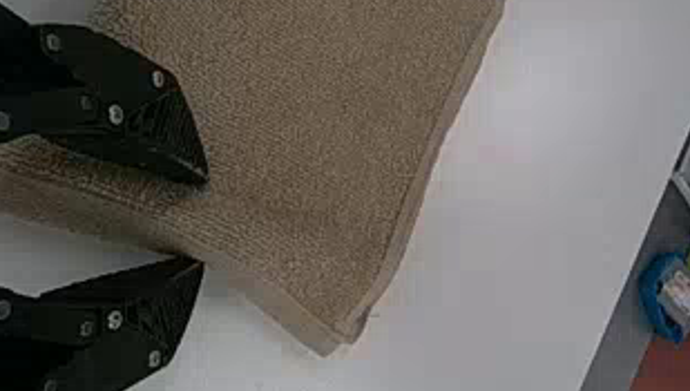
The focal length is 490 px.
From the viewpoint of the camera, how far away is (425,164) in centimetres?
24.9

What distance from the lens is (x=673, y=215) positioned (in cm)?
182.3

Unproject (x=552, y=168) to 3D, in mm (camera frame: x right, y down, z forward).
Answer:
(136, -17, 311)

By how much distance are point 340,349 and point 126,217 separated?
0.120 meters

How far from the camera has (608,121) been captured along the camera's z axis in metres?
0.337

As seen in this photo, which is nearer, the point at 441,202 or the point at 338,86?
the point at 338,86

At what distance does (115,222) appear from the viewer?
179 millimetres

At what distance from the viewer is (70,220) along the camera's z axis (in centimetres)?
17.7

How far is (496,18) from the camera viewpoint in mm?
273

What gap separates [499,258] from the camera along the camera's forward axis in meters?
0.290

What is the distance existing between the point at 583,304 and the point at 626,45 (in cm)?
19.0

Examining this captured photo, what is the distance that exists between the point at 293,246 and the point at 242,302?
3.4 cm

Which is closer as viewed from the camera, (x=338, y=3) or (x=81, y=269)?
(x=81, y=269)

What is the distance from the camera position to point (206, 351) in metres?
0.209

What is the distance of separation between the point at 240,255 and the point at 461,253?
0.133 m

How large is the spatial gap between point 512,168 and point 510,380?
0.134 m

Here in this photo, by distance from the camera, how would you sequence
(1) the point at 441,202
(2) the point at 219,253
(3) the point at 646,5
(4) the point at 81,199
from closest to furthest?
(4) the point at 81,199
(2) the point at 219,253
(1) the point at 441,202
(3) the point at 646,5

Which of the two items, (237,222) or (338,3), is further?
(338,3)

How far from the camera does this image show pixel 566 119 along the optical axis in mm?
316

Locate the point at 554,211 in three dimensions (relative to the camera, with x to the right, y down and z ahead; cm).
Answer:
(13.9, 1.0, 31.3)

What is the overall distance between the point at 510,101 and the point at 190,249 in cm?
20.4

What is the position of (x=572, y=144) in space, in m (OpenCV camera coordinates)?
(0.153, -0.035, 0.320)

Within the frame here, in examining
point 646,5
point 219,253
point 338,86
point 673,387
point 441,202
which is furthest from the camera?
point 673,387
